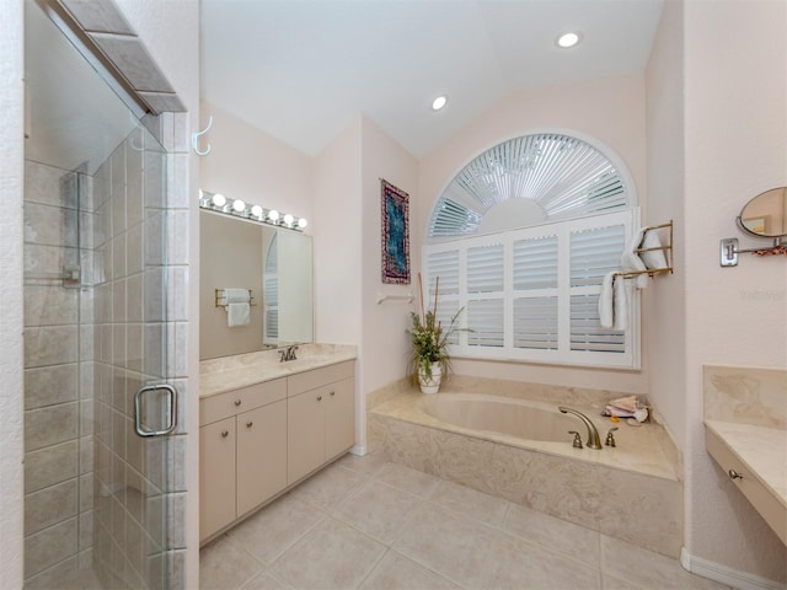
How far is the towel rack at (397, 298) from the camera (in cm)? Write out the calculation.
Edges: (377, 299), (414, 298)
Actual span: about 34.3 cm
Apparent span = sqrt((414 - 377)^2 + (299 - 298)^2) = 37 px
Focal length: about 310 px
Depth = focal length * actual span / apparent span = 310 * 34.3 / 37 = 287.4 cm
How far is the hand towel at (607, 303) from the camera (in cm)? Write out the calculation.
Edges: (607, 272), (605, 328)
Actual span: about 38.7 cm
Apparent span = sqrt((607 - 605)^2 + (328 - 272)^2) = 56 px
Depth = focal length * actual span / apparent span = 310 * 38.7 / 56 = 214.2 cm
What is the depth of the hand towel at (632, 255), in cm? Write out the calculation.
Edges: (640, 228), (644, 289)
Actual span: about 38.2 cm
Apparent span = sqrt((644 - 640)^2 + (289 - 228)^2) = 61 px
Depth = focal length * actual span / apparent span = 310 * 38.2 / 61 = 194.1 cm
